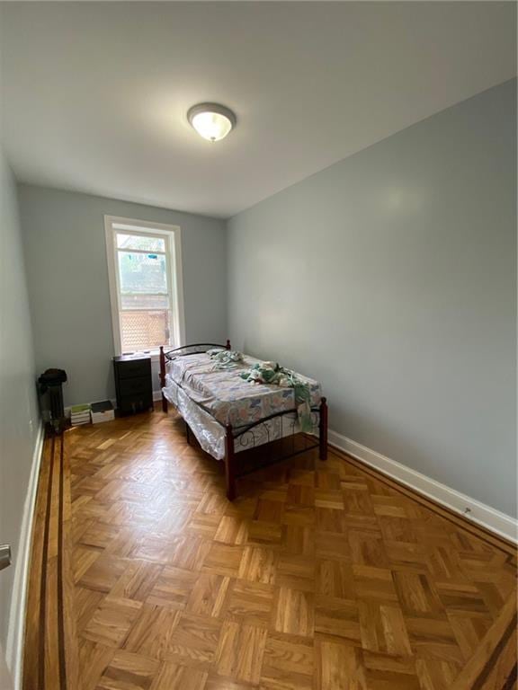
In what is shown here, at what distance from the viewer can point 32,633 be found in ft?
4.09

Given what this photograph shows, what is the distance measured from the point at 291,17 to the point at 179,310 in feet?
11.0

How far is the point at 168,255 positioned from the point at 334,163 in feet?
8.34

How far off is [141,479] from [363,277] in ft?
8.23

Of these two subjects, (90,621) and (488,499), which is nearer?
(90,621)

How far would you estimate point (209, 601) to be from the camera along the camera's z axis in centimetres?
138

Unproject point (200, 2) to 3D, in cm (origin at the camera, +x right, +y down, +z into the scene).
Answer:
(-25, -145, 120)

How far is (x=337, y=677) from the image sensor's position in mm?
1102

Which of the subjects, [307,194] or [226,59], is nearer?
[226,59]

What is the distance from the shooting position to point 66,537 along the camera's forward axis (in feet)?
5.73

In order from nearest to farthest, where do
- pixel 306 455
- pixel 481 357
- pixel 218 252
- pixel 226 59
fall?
pixel 226 59 → pixel 481 357 → pixel 306 455 → pixel 218 252

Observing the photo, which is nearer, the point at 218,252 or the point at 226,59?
the point at 226,59

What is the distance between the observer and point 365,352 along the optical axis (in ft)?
8.18

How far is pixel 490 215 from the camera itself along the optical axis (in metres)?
1.71

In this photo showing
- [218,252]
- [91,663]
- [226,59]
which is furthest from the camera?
[218,252]

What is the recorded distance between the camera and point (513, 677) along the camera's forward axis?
110 cm

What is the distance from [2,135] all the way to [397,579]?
390 cm

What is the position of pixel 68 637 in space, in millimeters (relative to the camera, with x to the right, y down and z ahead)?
(-824, 1268, 1229)

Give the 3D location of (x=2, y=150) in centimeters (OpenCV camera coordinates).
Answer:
(-208, -158, 230)

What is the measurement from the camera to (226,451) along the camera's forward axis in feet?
6.82

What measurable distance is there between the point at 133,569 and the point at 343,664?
1099 mm

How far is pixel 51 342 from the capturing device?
3338 mm

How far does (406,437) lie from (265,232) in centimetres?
273
